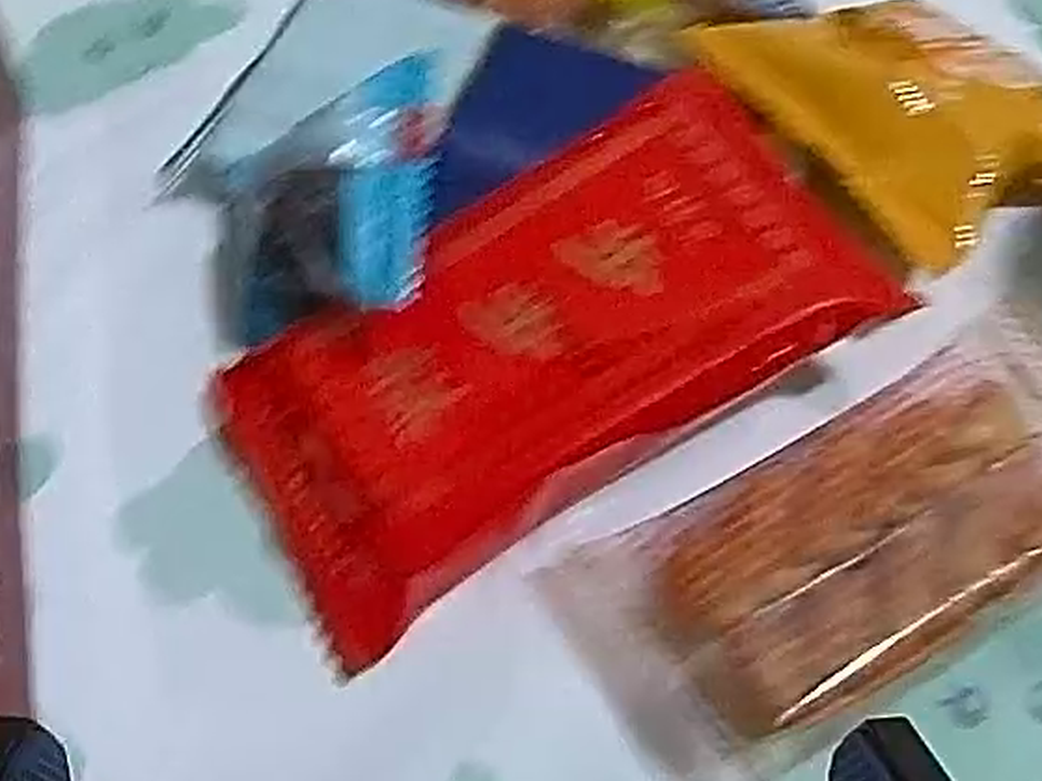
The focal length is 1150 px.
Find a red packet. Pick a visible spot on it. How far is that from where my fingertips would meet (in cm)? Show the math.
Where the fingertips would meet: pixel (448, 726), depth ~ 13.1 cm
Red packet: pixel (625, 291), depth ~ 18.3 cm
Forward = object depth - fingertip depth = 18.3 - 13.1 = 5.2 cm
Right of the fingertips ~ 2.8 cm
Down from the fingertips ~ -5.7 cm
Straight-line distance = sqrt(forward**2 + right**2 + down**2) = sqrt(5.2**2 + 2.8**2 + (-5.7)**2) = 8.2 cm
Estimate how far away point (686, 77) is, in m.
0.200
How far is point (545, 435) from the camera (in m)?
0.178
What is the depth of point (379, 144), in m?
0.183
